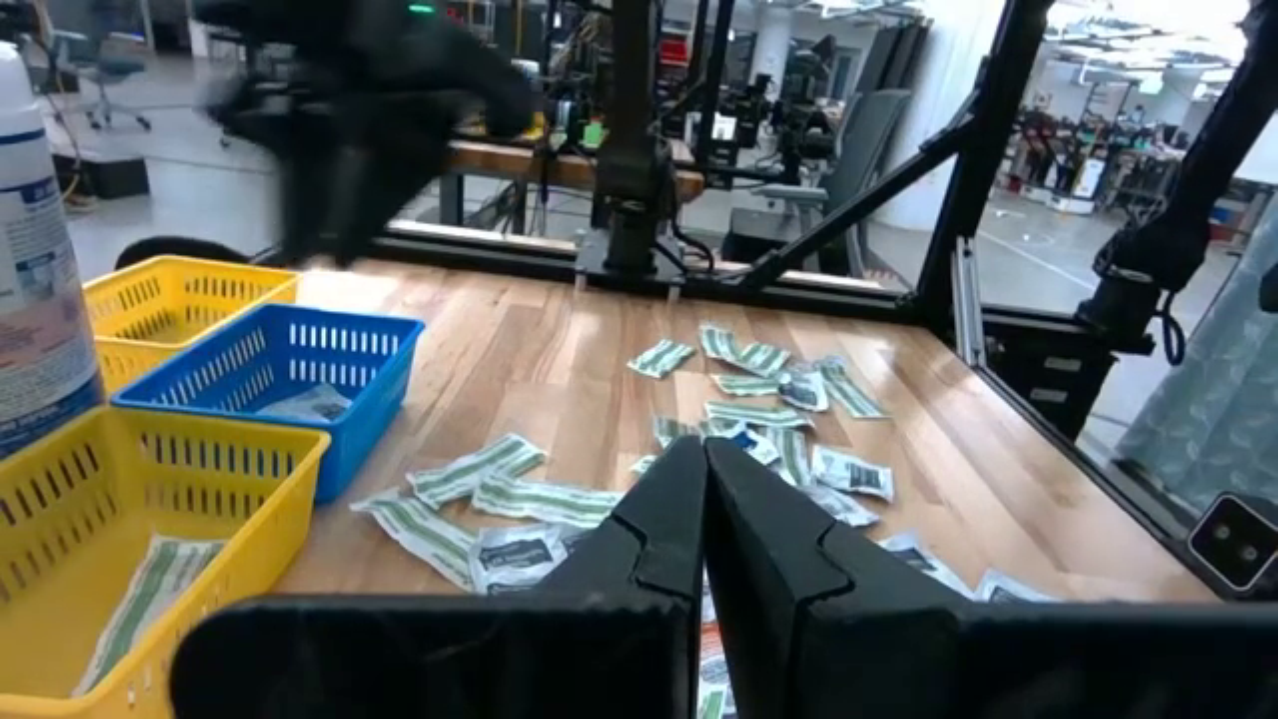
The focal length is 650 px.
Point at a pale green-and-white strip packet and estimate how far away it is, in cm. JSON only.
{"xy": [512, 456], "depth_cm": 41.7}
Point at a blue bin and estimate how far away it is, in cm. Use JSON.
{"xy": [290, 348], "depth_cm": 45.2}
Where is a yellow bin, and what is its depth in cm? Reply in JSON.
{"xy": [134, 476], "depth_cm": 31.7}
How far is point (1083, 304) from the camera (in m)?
0.833
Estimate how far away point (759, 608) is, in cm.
7.2
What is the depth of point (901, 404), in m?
0.565
